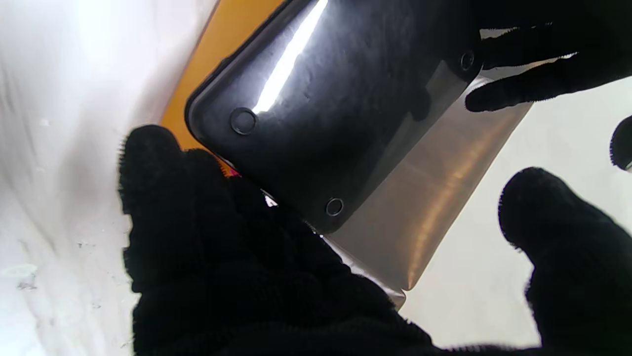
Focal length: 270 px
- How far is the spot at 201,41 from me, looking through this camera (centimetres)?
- About 18.6 cm.
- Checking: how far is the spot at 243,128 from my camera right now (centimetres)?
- About 9.5 cm.
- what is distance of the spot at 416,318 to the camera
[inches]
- About 16.6 in.
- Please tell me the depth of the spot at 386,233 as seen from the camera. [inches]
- About 18.7 in.
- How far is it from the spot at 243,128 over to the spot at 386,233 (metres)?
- About 0.423 m.
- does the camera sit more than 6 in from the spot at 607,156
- Yes.
